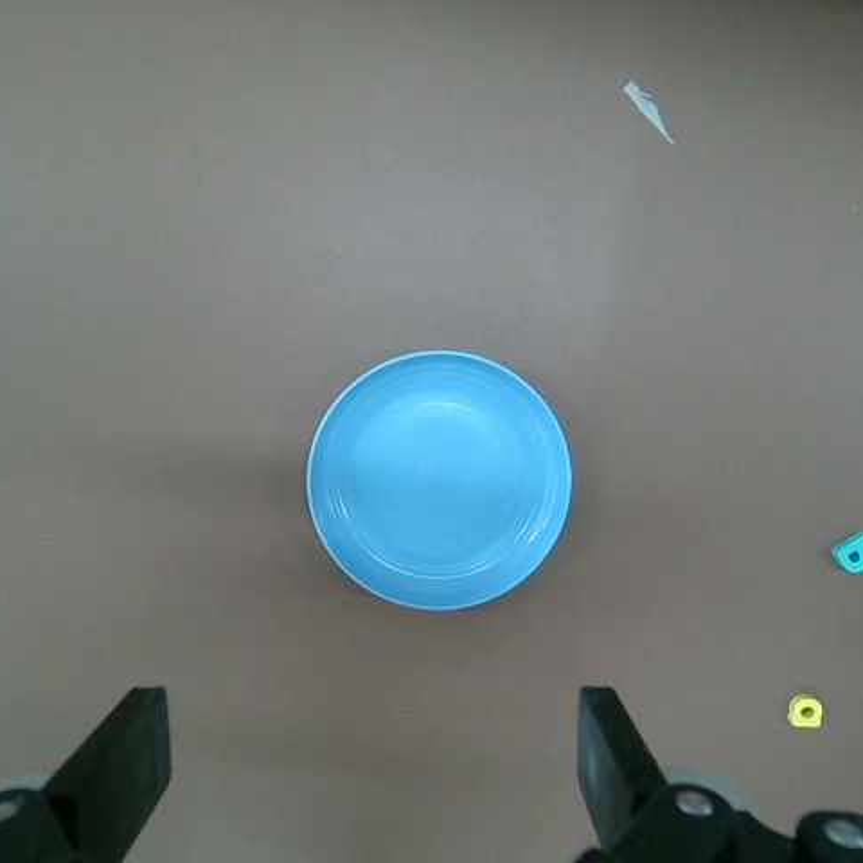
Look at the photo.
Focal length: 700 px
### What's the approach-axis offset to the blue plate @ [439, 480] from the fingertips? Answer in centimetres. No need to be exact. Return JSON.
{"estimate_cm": 38}

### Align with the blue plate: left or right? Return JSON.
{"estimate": "right"}

